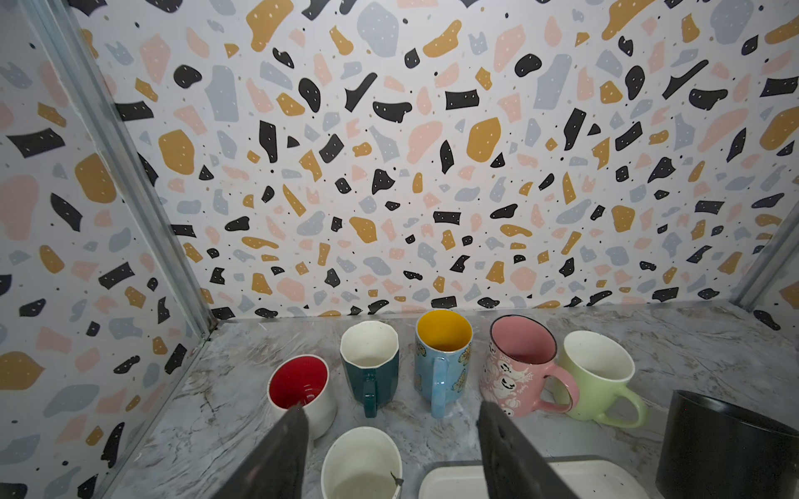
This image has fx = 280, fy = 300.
Q1. If air were blown at the red-lined mug at column 522, row 345 from the outside inward toward the photo's middle, which way would the red-lined mug at column 522, row 345 be pushed, right or left?
A) right
B) left
A1. B

Q2. If the arm slides the red-lined mug at column 522, row 345 to the left in the image, does that move it toward or away from the teal mug at column 370, row 340?
A) away from
B) toward
A2. B

